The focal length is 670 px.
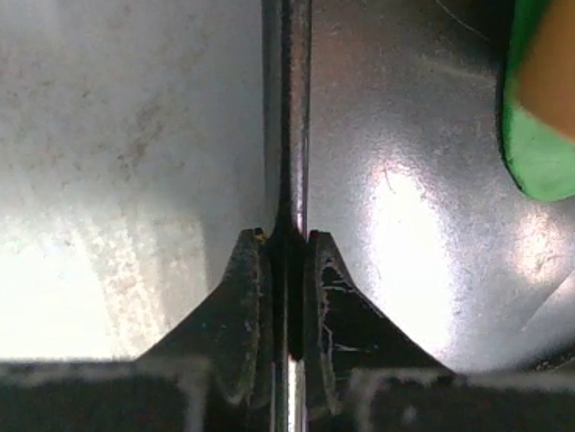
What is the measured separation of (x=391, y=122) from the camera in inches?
6.03

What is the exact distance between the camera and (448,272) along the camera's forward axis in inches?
7.59

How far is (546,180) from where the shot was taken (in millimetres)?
185

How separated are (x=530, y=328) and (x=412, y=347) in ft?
0.530

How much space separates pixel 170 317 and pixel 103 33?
0.071 meters

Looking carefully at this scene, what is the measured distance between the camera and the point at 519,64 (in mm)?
152

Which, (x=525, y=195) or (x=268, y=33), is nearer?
(x=268, y=33)

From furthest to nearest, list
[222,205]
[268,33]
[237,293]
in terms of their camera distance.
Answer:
[222,205]
[268,33]
[237,293]

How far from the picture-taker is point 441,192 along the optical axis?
0.174 meters

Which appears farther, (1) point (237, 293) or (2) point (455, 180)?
(2) point (455, 180)

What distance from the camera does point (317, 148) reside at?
147 millimetres

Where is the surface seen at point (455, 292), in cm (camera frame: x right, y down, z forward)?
(5.0, 2.2, 20.0)

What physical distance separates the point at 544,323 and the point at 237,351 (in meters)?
0.180

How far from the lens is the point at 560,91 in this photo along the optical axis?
0.140 m

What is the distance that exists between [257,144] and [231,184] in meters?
0.011

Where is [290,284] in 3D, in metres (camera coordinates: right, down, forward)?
(0.001, 0.011, 0.114)

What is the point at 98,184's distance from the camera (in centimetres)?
13.2

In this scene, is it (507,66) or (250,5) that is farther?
(507,66)

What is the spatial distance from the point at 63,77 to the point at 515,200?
0.424 ft

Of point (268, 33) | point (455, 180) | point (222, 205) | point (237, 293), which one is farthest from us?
point (455, 180)

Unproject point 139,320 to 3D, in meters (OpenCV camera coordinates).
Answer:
(-0.034, 0.024, 0.156)

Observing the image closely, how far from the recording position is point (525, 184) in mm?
184

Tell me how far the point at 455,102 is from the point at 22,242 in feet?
0.333
